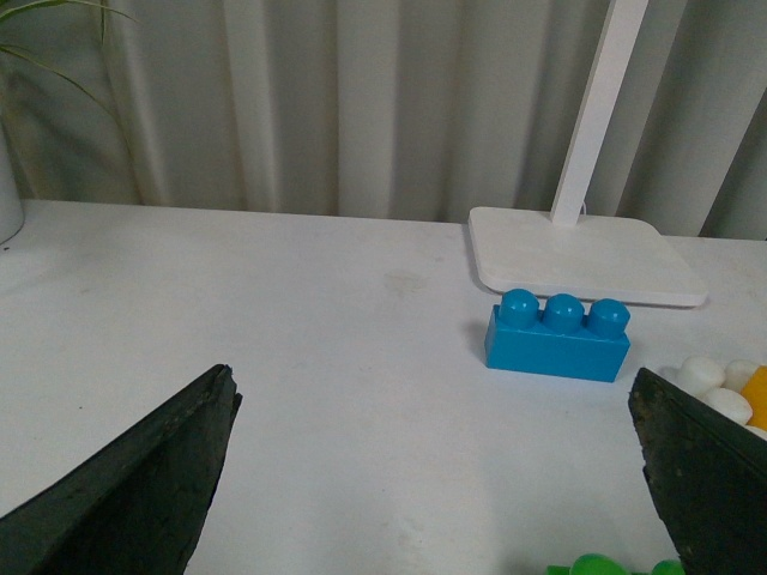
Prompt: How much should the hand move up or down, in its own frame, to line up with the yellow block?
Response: Down 5.8 inches

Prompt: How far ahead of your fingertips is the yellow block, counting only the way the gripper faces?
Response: 6.3 inches

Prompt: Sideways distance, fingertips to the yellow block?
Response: Right 9.4 inches

